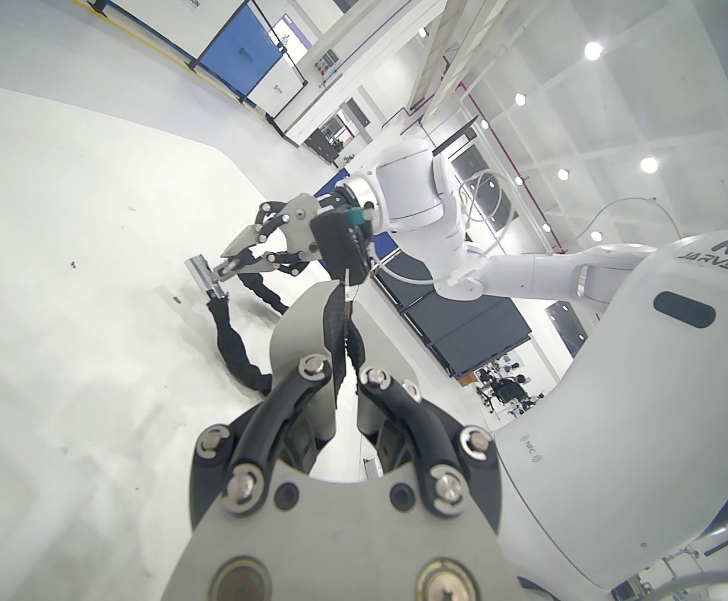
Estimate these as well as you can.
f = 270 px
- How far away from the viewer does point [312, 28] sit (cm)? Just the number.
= 420.2
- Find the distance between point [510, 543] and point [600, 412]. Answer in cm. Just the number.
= 17.7
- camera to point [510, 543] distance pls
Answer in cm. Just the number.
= 28.4
